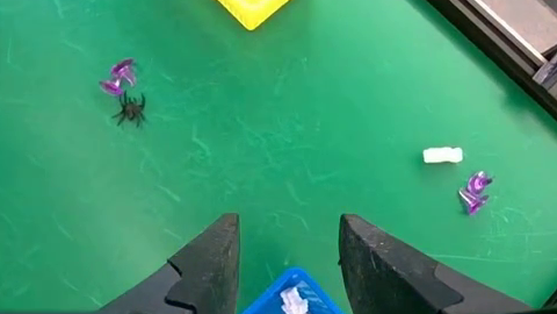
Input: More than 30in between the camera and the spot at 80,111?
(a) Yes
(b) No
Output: (b) No
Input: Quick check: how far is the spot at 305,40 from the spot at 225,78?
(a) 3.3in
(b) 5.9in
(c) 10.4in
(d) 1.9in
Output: (a) 3.3in
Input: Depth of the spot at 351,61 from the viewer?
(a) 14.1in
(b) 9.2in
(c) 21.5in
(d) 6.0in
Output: (a) 14.1in
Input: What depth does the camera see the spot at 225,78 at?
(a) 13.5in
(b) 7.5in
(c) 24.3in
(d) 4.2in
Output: (a) 13.5in
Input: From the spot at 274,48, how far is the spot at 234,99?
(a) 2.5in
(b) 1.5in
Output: (a) 2.5in
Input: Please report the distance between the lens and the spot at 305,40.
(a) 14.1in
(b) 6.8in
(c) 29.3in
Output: (a) 14.1in
